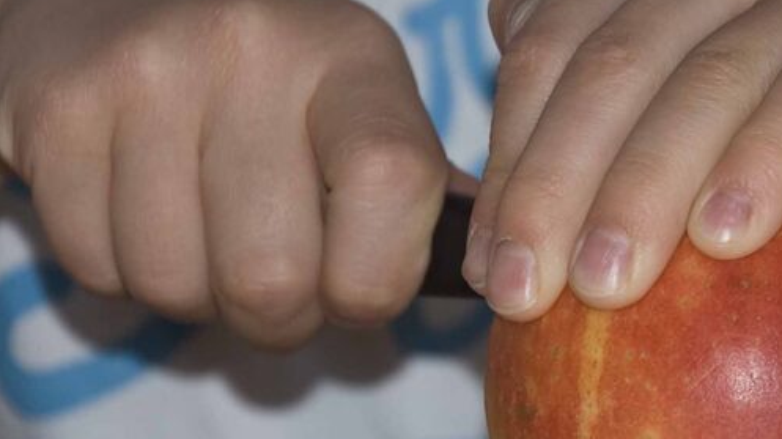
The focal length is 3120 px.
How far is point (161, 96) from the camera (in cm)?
50.2
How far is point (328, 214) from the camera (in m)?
0.499
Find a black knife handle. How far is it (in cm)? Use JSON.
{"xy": [449, 250], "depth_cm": 52.2}
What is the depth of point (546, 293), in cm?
44.9
